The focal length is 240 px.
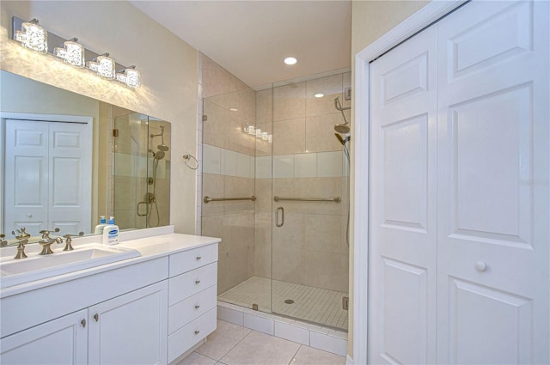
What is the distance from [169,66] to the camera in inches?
87.3

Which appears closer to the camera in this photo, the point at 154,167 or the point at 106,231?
the point at 106,231

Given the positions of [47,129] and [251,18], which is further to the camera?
[251,18]

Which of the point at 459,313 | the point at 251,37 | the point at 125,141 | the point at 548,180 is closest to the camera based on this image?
the point at 548,180

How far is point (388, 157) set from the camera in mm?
1452

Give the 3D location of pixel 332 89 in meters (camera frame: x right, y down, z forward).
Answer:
(0.59, -0.96, 2.52)

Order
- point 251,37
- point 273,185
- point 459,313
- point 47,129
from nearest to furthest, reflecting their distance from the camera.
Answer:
1. point 459,313
2. point 47,129
3. point 251,37
4. point 273,185

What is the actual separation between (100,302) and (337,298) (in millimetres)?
1934

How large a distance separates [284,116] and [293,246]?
148 cm

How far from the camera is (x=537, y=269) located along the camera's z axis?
864 mm

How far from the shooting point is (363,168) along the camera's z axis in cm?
156

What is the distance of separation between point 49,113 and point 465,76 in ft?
7.24

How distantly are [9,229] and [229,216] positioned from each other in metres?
1.79

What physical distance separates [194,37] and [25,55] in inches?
52.2

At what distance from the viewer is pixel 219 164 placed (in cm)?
272

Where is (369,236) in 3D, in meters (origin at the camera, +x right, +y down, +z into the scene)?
(0.60, 0.35, 1.56)

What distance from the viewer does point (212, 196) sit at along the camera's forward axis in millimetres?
2656

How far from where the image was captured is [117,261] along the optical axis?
126 cm

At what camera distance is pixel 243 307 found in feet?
7.48

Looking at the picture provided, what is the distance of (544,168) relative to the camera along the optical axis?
2.81ft

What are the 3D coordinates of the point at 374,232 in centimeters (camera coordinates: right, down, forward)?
(62, 31, 153)

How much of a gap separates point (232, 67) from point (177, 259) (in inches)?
89.2

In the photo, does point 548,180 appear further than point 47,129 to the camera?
No
